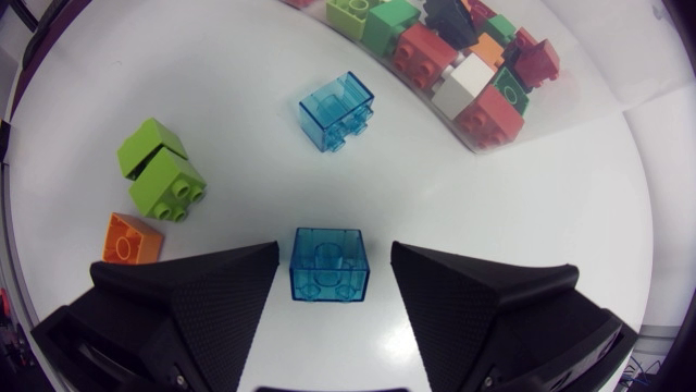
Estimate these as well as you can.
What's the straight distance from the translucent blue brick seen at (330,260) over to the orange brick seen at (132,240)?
4.4 inches

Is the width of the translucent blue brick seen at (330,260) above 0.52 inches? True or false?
true

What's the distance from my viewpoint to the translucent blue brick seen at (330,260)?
4.0 inches

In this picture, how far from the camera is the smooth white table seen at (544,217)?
5.5 inches

